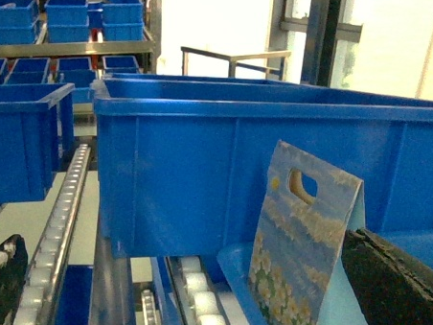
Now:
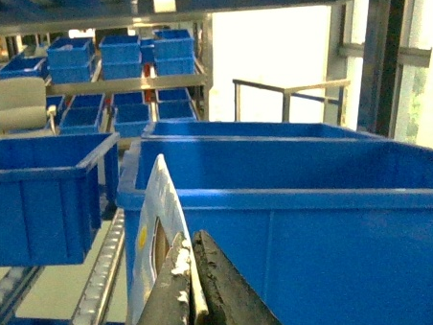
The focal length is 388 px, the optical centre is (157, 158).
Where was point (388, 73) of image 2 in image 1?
[329, 30]
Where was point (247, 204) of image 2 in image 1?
[217, 112]
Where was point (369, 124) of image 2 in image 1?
[311, 78]
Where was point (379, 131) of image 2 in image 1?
[320, 85]
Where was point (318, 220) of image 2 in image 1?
[277, 129]
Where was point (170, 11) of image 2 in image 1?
out of view
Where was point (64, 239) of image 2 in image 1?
[25, 175]
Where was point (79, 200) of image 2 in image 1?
[40, 137]
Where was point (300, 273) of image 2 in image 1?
[260, 179]
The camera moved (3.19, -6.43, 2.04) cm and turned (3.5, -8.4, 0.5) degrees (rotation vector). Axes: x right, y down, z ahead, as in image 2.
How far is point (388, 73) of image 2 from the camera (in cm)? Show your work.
Same point in image 1: (329, 30)
Lens distortion: small
Without the rotation = (329, 30) rotated by (-3.5, 8.4, -0.5) degrees = (397, 45)
Disparity in y = 45 - 73 = -28 px
Pixels from centre = 45 - 158 = -113 px
Depth = (focal length * move down - pixels from centre * move ahead) / disparity = (388 * (-6.43) - (-113) * 2.04) / (-28) = (-2494.84 - (-230.52)) / (-28) = -2264.32 / (-28) = 80.9 cm
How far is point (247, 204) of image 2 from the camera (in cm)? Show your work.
Same point in image 1: (217, 112)
Lens distortion: small
Without the rotation = (217, 112) rotated by (-3.5, 8.4, -0.5) degrees = (276, 134)
Disparity in y = 134 - 204 = -70 px
Pixels from centre = 134 - 158 = -24 px
Depth = (focal length * move down - pixels from centre * move ahead) / disparity = (388 * (-6.43) - (-24) * 2.04) / (-70) = (-2494.84 - (-48.96)) / (-70) = -2445.88 / (-70) = 34.9 cm
